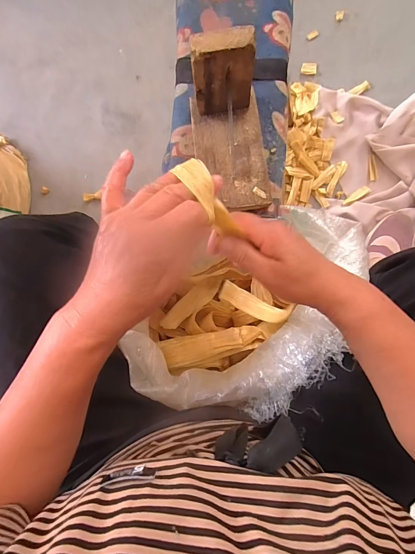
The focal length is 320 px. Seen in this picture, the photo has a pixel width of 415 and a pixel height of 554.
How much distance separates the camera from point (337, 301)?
0.872 ft

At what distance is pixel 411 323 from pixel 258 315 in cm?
19.1

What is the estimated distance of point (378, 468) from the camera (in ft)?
1.160

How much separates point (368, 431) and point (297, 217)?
0.962 feet

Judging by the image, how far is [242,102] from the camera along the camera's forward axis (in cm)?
34.6

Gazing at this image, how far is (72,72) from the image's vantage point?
893mm

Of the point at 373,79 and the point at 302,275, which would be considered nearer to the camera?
the point at 302,275

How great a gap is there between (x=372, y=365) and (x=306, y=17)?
92.5 centimetres

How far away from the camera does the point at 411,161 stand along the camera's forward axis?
0.742 m

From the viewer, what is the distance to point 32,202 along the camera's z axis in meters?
0.856

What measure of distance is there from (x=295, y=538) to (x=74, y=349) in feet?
0.610

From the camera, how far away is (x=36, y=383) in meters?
0.236

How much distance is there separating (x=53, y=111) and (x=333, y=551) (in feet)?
3.483

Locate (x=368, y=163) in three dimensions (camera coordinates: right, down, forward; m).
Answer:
(0.391, -0.277, 0.773)

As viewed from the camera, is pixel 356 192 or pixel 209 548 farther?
pixel 356 192

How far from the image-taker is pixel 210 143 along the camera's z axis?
0.354 m

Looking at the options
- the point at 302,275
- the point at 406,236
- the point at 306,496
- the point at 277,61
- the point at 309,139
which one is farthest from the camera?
the point at 309,139

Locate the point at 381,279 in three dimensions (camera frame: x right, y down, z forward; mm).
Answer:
(207, 3, 379)

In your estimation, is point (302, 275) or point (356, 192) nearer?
point (302, 275)

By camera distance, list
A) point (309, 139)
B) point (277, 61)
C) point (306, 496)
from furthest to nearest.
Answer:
point (309, 139) > point (277, 61) > point (306, 496)

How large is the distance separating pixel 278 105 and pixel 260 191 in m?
0.113

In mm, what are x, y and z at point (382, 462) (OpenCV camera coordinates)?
(194, 205, 351)

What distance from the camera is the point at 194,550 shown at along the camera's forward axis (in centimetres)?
18.5
